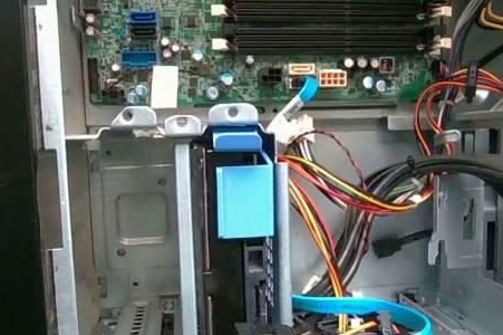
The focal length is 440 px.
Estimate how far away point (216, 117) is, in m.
0.15
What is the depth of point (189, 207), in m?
0.16
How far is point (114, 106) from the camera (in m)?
0.29
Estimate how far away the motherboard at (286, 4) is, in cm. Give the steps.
True size ≈ 23.3 cm
Edges: (81, 4), (442, 4)
Size in the image = 442 − 81 = 361 px
Distance from the camera = focal length × true size / size in the image = 440 × 23.3 / 361 = 28.4 cm
